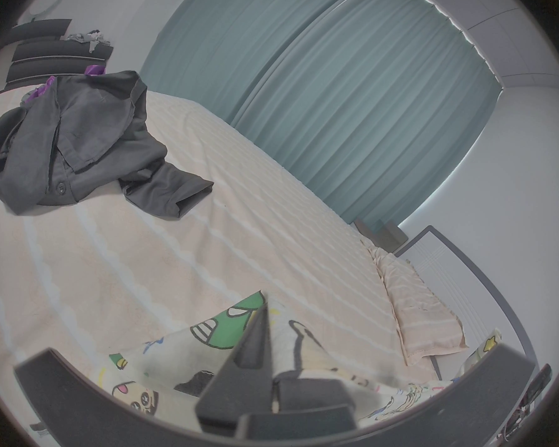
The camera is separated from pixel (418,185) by 1178 millimetres.
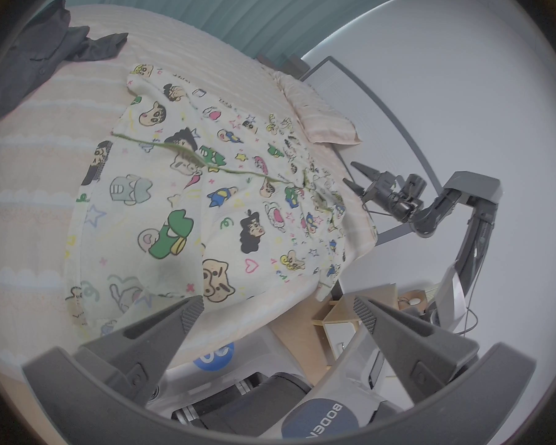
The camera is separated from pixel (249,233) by 226 millimetres.
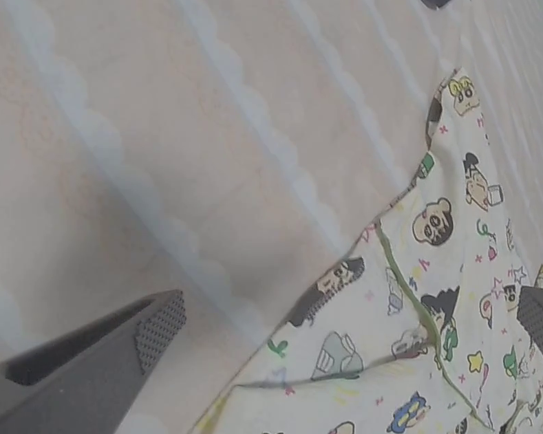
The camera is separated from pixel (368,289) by 245 millimetres.
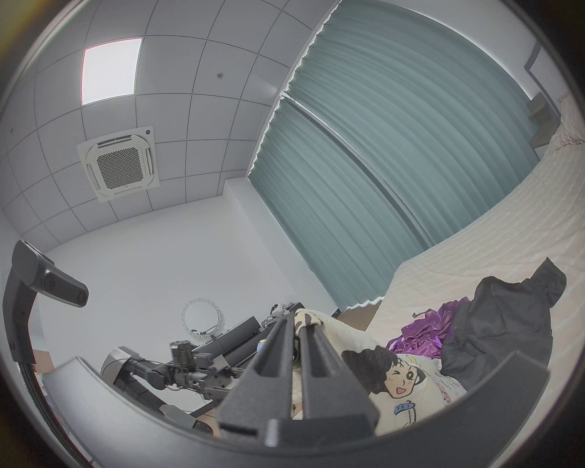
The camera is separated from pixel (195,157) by 1882 millimetres.
